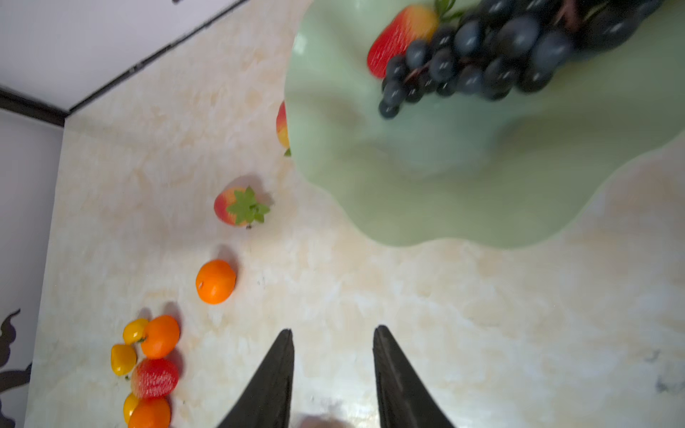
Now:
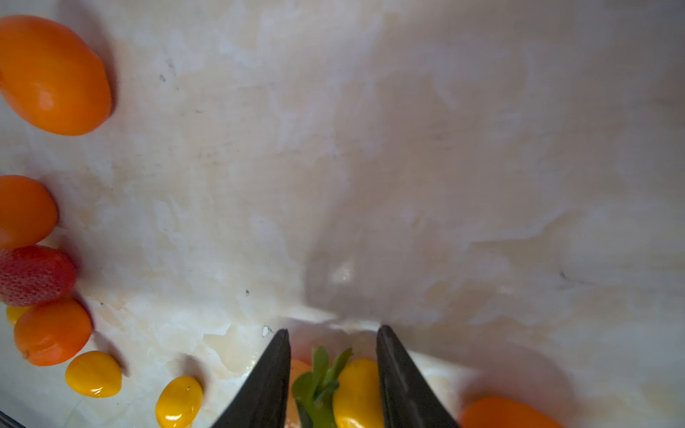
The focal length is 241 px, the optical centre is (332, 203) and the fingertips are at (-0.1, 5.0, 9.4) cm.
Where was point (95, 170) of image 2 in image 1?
[211, 317]
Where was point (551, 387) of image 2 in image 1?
out of view
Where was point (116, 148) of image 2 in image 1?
[227, 308]
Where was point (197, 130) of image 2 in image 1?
[269, 306]
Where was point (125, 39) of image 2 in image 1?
[245, 266]
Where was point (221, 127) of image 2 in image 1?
[280, 307]
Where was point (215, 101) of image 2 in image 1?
[279, 297]
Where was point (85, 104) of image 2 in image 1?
[226, 293]
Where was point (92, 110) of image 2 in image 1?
[226, 293]
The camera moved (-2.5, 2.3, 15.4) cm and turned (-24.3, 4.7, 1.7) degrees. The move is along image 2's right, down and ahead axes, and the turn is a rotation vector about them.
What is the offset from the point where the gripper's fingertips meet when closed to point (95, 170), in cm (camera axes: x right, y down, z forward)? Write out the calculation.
Match in image 1: (211, 317)
Lens distortion: small
With the camera's turn undone = (211, 317) rotated by (24.3, -4.7, -1.7) degrees = (201, 213)
Disparity in x = 201 - 95 = 106 px
Pixels from centre = 201 - 332 = -131 px
Depth = (focal length * move right - pixels from centre * move ahead) / disparity = (241 * (-2.5) - (-131) * 15.4) / 106 = (-602.5 - (-2017.4)) / 106 = 1414.9 / 106 = 13.3 cm
Right of the camera = (x - centre x) * depth / focal length = (95 - 332) * 13.3 / 241 = -13.1 cm
Down from the camera = (y - centre y) * depth / focal length = (170 - 203) * 13.3 / 241 = -1.8 cm
Offset = (right, down, depth) - fingertips = (-13.1, -1.8, 13.3) - (-0.1, 5.0, 9.4) = (-13.0, -6.8, 3.9) cm
Is that point where the fingertips would close? no
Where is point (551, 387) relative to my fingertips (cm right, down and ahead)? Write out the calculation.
Match in image 1: out of view, so can't triangulate
Estimated depth: about 8.1 cm
Right of the camera: about 7.4 cm
Down from the camera: about 5.8 cm
Offset = (right, down, depth) - fingertips = (7.4, 5.8, 8.1) - (-0.1, 5.0, 9.4) = (7.5, 0.8, -1.3) cm
Is that point where the fingertips would close? no
